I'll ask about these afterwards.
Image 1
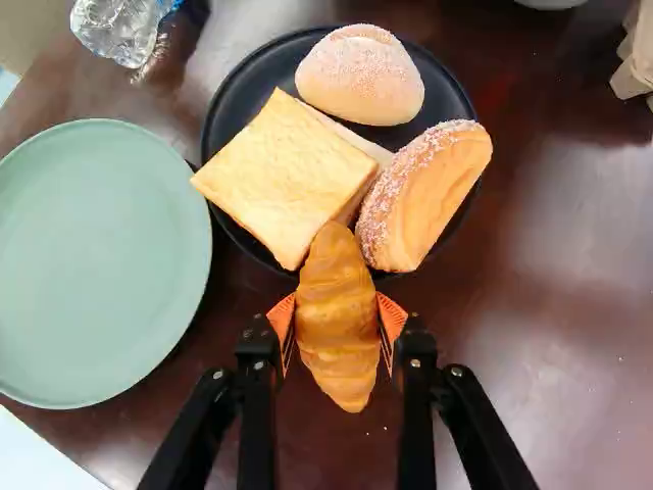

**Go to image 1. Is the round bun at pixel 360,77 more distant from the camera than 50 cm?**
no

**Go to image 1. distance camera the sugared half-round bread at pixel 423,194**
about 17.2 cm

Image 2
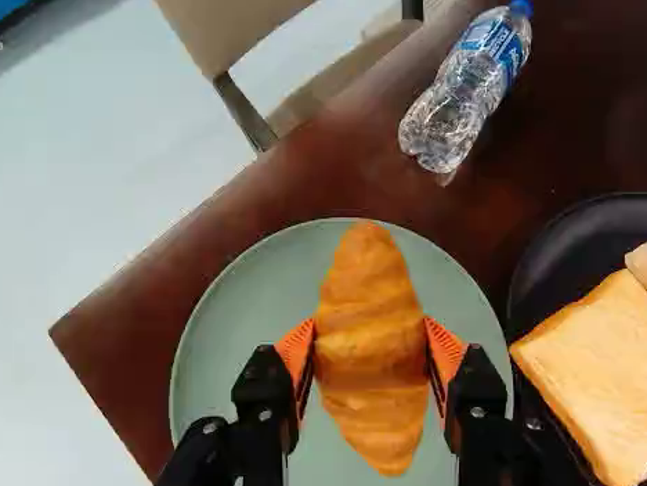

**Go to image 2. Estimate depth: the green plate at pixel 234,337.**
about 27.7 cm

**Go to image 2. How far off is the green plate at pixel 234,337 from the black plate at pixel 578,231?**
about 30.6 cm

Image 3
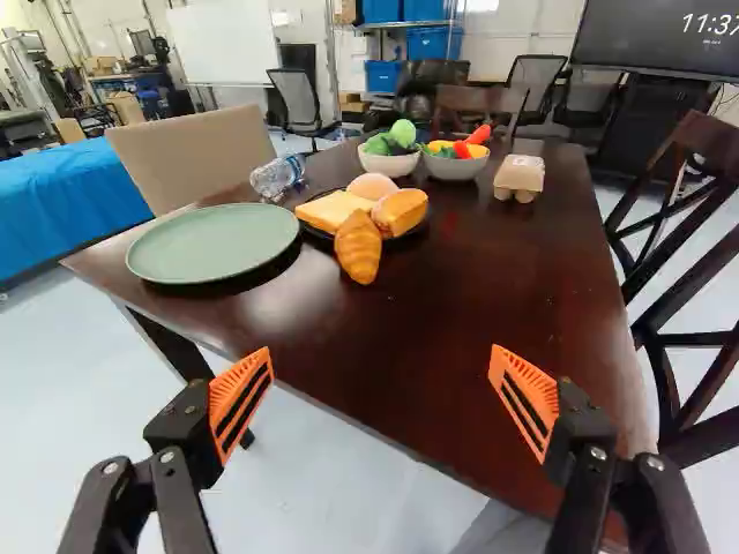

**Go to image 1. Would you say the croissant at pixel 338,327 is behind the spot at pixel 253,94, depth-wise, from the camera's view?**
no

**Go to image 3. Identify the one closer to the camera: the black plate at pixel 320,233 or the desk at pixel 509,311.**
the desk

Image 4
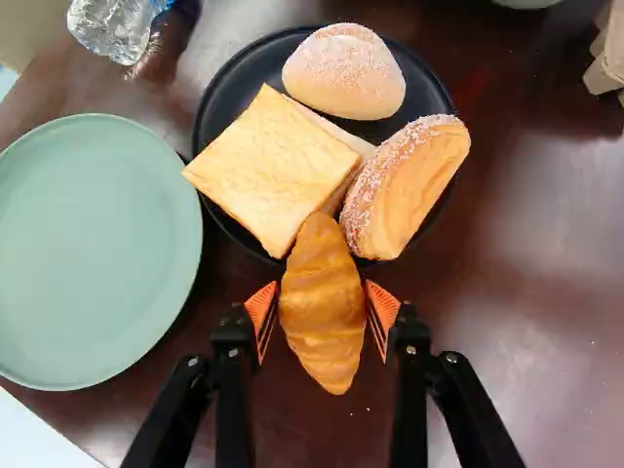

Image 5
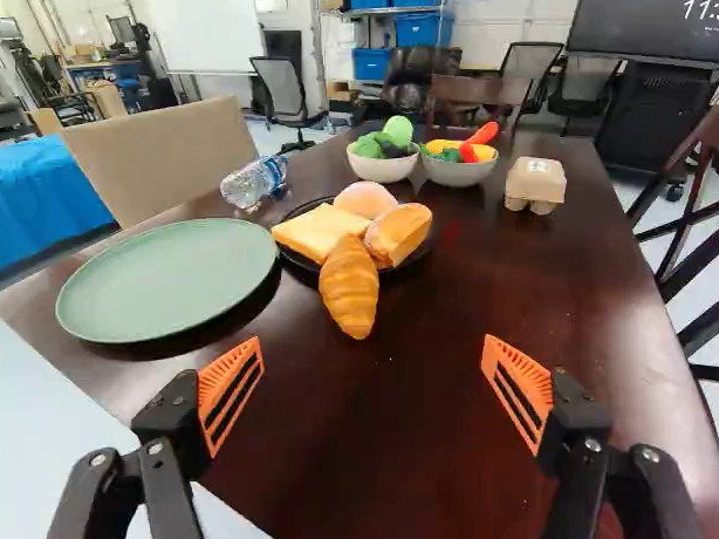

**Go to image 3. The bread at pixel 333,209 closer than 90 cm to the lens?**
yes

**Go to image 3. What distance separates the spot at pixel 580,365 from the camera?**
about 27.4 cm

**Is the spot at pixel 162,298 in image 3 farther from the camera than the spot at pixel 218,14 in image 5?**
no

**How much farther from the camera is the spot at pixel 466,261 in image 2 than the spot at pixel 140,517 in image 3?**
17.6 cm

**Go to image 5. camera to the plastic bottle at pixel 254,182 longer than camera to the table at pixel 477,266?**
yes

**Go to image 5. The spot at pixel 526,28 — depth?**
about 285.7 cm

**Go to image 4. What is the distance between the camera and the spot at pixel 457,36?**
about 25.7 cm

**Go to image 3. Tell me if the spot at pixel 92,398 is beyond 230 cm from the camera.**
no

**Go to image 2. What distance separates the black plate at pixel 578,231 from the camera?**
about 26.2 cm

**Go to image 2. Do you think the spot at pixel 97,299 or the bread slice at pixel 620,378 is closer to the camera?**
the bread slice at pixel 620,378

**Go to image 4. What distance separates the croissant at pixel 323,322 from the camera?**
about 15.6 cm

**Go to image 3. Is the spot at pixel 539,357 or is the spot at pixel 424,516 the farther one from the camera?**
the spot at pixel 424,516

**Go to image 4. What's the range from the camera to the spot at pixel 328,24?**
about 24.6 cm

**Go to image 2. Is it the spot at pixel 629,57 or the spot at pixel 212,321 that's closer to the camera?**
the spot at pixel 212,321

